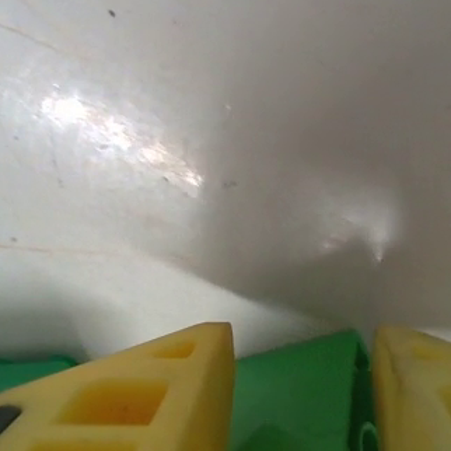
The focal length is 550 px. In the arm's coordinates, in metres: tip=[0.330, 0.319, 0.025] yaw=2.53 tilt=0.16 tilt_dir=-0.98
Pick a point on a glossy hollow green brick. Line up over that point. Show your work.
Glossy hollow green brick: at (304, 433)
Going straight down, the gripper lands at: (305, 349)
Gap right in the image ≈ 0.002 m
Gap up in the image ≈ -0.005 m
Image right, in the arm's axes = (cos(yaw), sin(yaw)) = (cos(2.53), sin(2.53)) = (-0.819, 0.574)
Image up, in the arm's axes = (-sin(yaw), cos(yaw)) = (-0.574, -0.819)
Move = gap right × image right + gap up × image up = 0.002 × (-0.819, 0.574) + (-0.005) × (-0.574, -0.819) = (0.001, 0.005) m
New position = tip + move = (0.330, 0.319) + (0.001, 0.005) = (0.331, 0.324) m
Length of the move = √(0.001² + 0.005²) = 0.005 m
Lined up already (within 0.02 m)? 0.005 < 0.02, so yes
